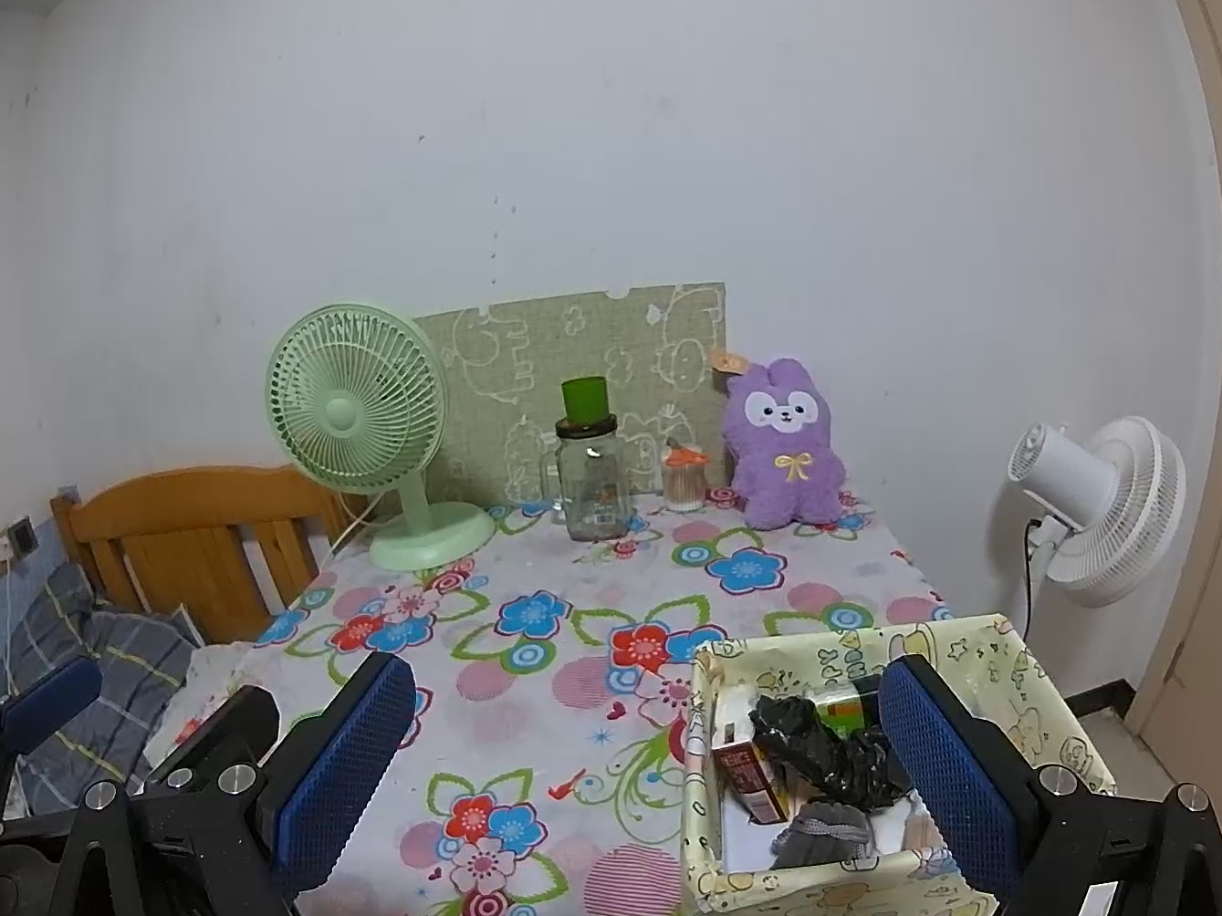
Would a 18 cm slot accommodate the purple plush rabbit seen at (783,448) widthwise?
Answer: Yes.
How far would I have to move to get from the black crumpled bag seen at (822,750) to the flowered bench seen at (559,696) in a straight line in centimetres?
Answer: 23.7 cm.
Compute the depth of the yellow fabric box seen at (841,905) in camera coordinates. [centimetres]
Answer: 17.4 cm.
